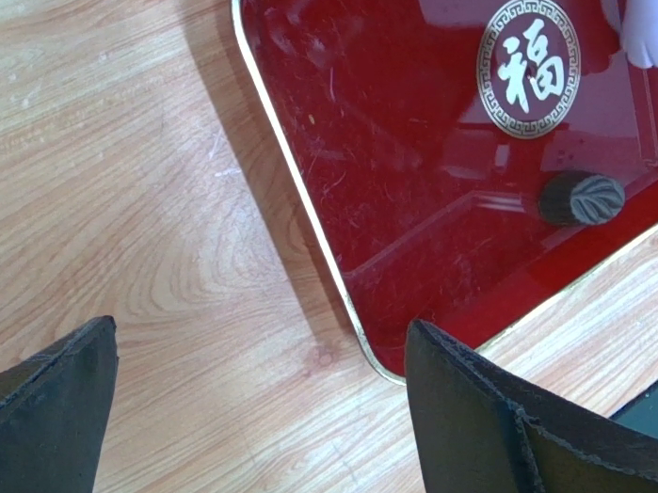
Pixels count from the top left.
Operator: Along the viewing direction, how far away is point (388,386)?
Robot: Maybe 250 mm.
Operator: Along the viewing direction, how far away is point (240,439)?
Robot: Maybe 220 mm.
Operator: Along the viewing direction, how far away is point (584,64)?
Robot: Maybe 270 mm.
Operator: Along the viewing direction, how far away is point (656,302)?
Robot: Maybe 323 mm.
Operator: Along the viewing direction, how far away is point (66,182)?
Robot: Maybe 178 mm.
